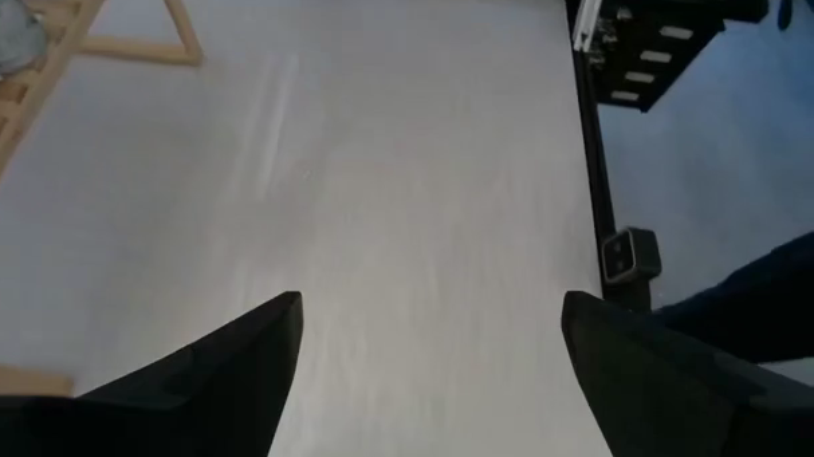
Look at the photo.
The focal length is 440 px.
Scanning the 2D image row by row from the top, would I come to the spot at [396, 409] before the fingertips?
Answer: No.
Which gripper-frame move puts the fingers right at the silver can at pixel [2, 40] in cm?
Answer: The fingertips need to go 24.3cm left, 7.6cm up and 18.5cm forward.
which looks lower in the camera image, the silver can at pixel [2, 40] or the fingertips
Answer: In the camera image, the fingertips appear lower than the silver can at pixel [2, 40].
